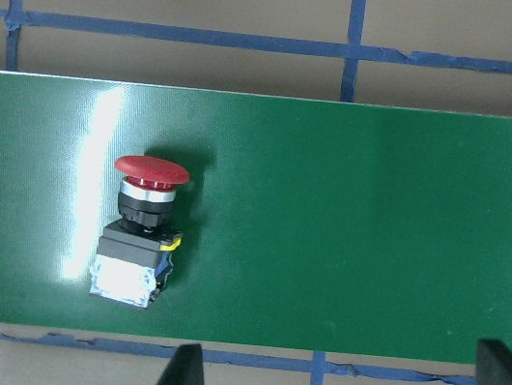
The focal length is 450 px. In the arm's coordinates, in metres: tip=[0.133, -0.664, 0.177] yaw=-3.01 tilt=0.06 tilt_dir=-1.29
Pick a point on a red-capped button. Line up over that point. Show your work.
Red-capped button: pixel (148, 171)
Where the gripper would land: (325, 277)
Error right in the picture ~ -0.092 m
Error up in the picture ~ 0.065 m
Picture right, in the arm's axes = (cos(yaw), sin(yaw)) = (cos(-3.01), sin(-3.01)) = (-0.991, -0.131)
Picture up, in the arm's axes = (-sin(yaw), cos(yaw)) = (0.131, -0.991)
Move = error right * picture right + error up * picture up = -0.092 * (-0.991, -0.131) + 0.065 * (0.131, -0.991) = (0.100, -0.052) m
Goal = tip + move = (0.133, -0.664) + (0.100, -0.052) = (0.233, -0.716) m
Length of the move = sqrt(0.100**2 + (-0.052)**2) = 0.113 m
Lined up before moving (within 0.02 m)? 0.113 >= 0.02, so no
